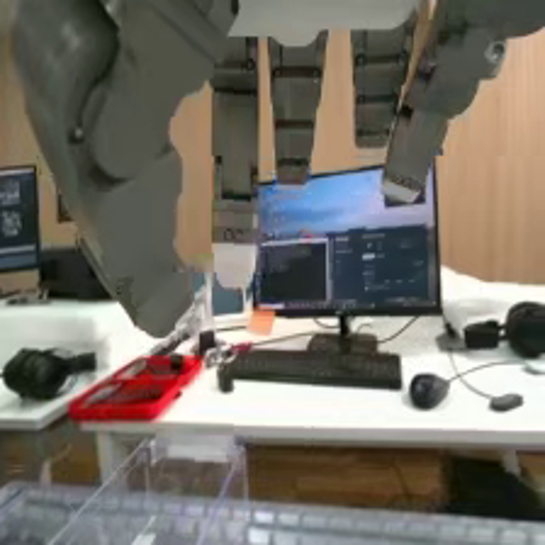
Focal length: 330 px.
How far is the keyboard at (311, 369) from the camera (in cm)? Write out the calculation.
Actual size ~ 42.2 cm
Endpoints: (219, 371), (399, 368)
Size in pixels = sqrt((399 - 219)**2 + (371 - 368)**2) = 180 px
Depth = focal length * actual size / size in pixels = 330 * 42.2 / 180 = 77.4 cm
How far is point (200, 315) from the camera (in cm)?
110.5
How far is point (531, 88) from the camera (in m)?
2.143
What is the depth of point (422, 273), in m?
0.894
